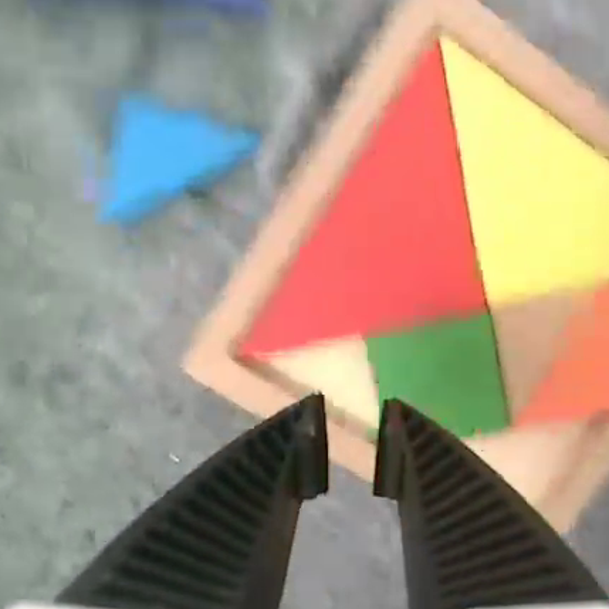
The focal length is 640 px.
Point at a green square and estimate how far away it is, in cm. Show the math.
Pixel: (442, 368)
Endpoints: (380, 396), (499, 369)
Size in the image = sqrt((499 - 380)^2 + (396 - 369)^2) = 122 px
Actual size ≈ 3.4 cm
Distance = focal length * actual size / size in the image = 640 * 3.4 / 122 = 17.8 cm
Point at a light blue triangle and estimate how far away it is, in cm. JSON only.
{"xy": [171, 152], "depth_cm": 16.1}
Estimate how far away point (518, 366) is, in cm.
17.9
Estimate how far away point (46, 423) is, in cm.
18.0
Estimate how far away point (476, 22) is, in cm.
16.2
